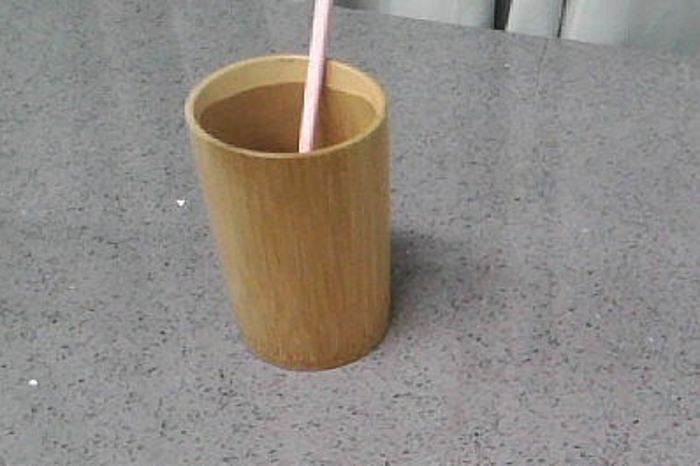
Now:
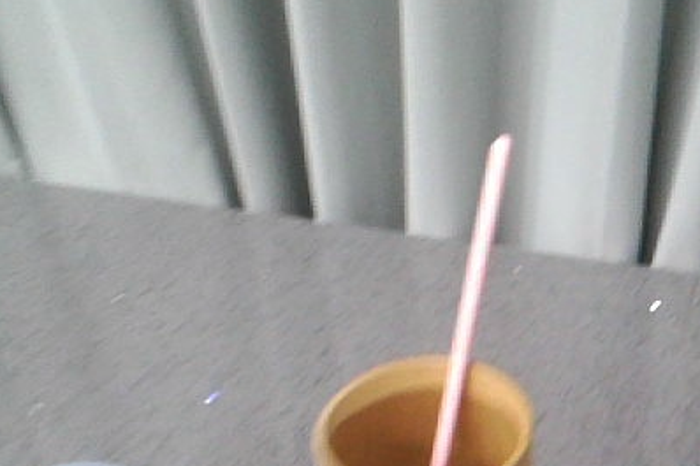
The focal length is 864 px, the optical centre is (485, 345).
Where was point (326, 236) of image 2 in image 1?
out of view
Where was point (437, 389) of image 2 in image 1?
[299, 79]
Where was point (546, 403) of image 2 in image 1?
[406, 145]
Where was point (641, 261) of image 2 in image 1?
[494, 26]
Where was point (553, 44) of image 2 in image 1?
out of view
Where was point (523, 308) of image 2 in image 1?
[382, 65]
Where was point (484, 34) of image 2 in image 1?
out of view
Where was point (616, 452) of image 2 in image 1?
[470, 183]
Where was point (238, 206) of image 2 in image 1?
out of view
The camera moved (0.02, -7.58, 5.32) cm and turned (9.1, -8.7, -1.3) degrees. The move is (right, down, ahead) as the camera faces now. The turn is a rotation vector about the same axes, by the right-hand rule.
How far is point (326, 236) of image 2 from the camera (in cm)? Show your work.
In image 1: out of view, so can't triangulate
Depth: about 69.5 cm
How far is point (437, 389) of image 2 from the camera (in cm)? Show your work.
In image 1: (299, 79)
Lens distortion: small
With the camera's turn undone = (299, 79) rotated by (-9.1, 8.7, 1.3) degrees = (441, 225)
Disparity in y = 225 - 389 = -164 px
Pixels from centre = 225 - 345 = -120 px
Depth = (focal length * move down - pixels from centre * move ahead) / disparity = (864 * (-7.58) - (-120) * 5.32) / (-164) = (-6549.12 - (-638.4)) / (-164) = -5910.72 / (-164) = 36.0 cm
